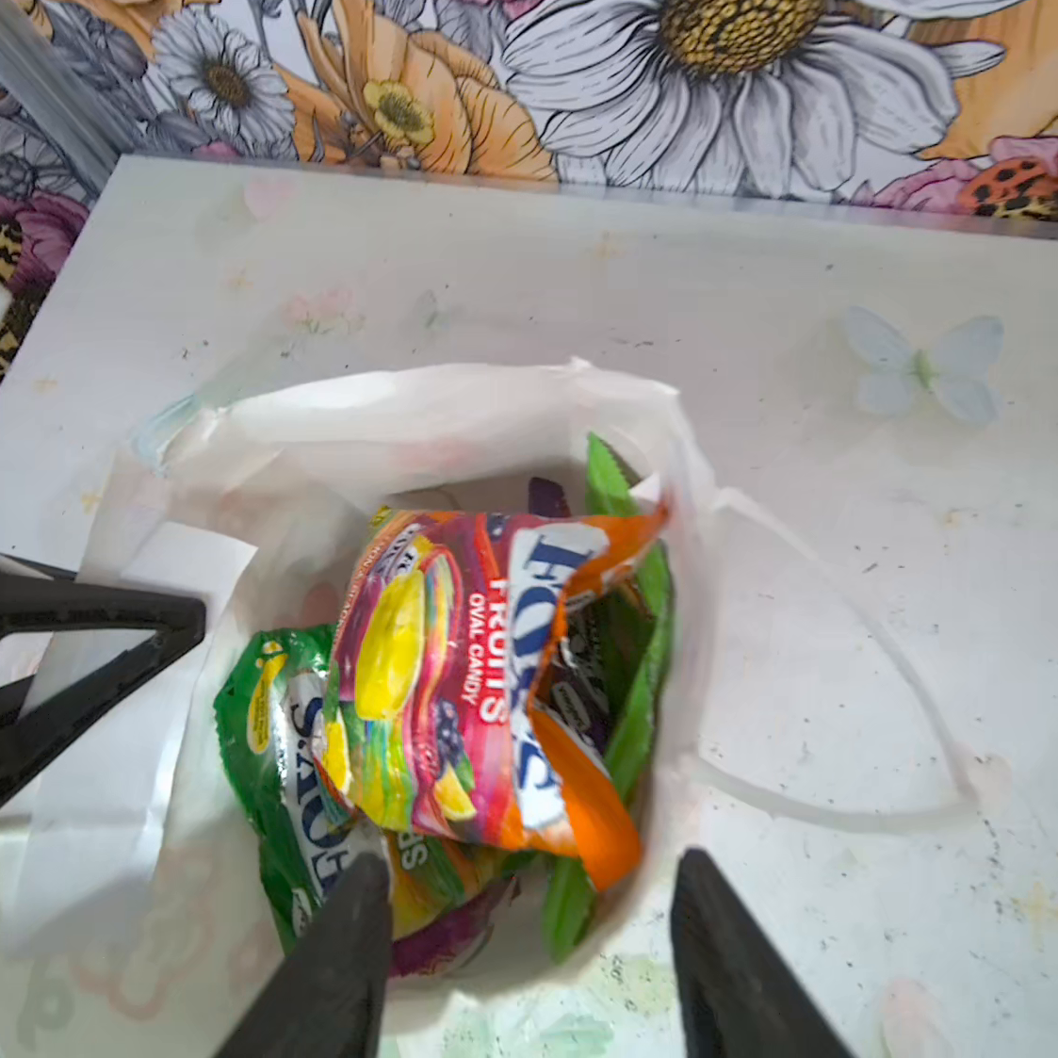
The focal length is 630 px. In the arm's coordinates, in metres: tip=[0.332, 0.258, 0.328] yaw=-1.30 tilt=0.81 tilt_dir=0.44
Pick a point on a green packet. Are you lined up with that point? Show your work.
Green packet: pixel (449, 887)
Going straight down, the gripper lands at: (576, 828)
Gap right in the picture ~ -0.056 m
Gap up in the picture ~ -0.026 m
Picture right, in the arm's axes = (cos(yaw), sin(yaw)) = (cos(-1.30), sin(-1.30)) = (0.267, -0.964)
Picture up, in the arm's axes = (-sin(yaw), cos(yaw)) = (0.964, 0.267)
Move = gap right * picture right + gap up * picture up = -0.056 * (0.267, -0.964) + (-0.026) * (0.964, 0.267) = (-0.040, 0.047) m
Goal = tip + move = (0.332, 0.258) + (-0.040, 0.047) = (0.292, 0.305) m
Distance to move = sqrt((-0.040)**2 + 0.047**2) = 0.062 m
Lined up (within 0.02 m)? 0.062 >= 0.02, so no
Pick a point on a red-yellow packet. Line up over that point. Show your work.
Red-yellow packet: pixel (444, 749)
Going straight down, the gripper lands at: (576, 828)
Gap right in the picture ~ -0.045 m
Gap up in the picture ~ 0.020 m
Picture right, in the arm's axes = (cos(yaw), sin(yaw)) = (cos(-1.30), sin(-1.30)) = (0.267, -0.964)
Picture up, in the arm's axes = (-sin(yaw), cos(yaw)) = (0.964, 0.267)
Move = gap right * picture right + gap up * picture up = -0.045 * (0.267, -0.964) + 0.020 * (0.964, 0.267) = (0.007, 0.049) m
Goal = tip + move = (0.332, 0.258) + (0.007, 0.049) = (0.339, 0.307) m
Distance to move = sqrt(0.007**2 + 0.049**2) = 0.049 m
Lined up before the move (within 0.02 m)? 0.049 >= 0.02, so no
